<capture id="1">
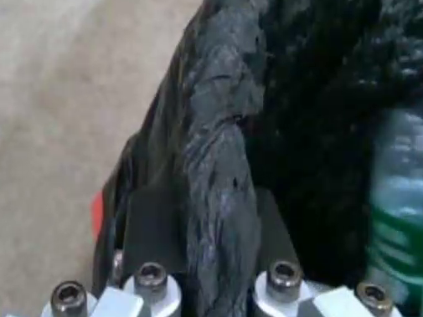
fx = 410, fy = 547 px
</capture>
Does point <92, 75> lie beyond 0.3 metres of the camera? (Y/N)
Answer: Y
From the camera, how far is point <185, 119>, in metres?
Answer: 0.121
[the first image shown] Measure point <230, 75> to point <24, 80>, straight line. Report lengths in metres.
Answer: 0.358
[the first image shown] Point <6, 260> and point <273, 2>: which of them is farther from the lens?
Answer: point <6, 260>
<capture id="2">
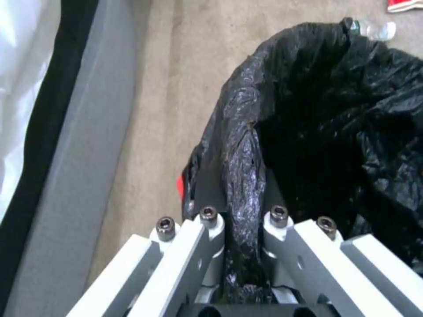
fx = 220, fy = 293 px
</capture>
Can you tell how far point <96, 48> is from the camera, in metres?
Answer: 0.571
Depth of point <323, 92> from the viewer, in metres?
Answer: 0.171
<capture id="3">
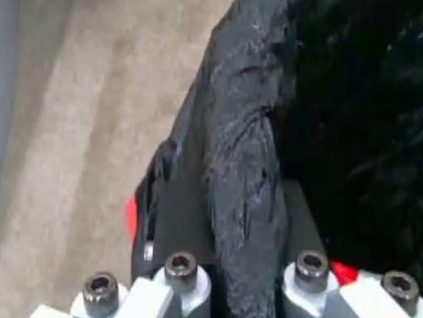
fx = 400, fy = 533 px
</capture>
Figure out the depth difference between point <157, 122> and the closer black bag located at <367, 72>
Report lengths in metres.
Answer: 0.492
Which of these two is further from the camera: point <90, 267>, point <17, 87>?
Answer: point <17, 87>
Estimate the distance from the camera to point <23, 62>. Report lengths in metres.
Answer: 0.767
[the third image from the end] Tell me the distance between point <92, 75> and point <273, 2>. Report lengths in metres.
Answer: 0.344
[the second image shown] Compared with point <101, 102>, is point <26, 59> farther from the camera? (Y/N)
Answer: N
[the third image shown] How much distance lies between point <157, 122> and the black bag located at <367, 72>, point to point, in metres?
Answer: 0.517
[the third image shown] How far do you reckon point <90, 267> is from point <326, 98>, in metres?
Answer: 0.457
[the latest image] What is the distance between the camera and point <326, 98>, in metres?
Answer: 0.176
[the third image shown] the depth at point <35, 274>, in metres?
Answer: 0.555
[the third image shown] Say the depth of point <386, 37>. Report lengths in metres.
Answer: 0.174
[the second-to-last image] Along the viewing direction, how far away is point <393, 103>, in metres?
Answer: 0.167
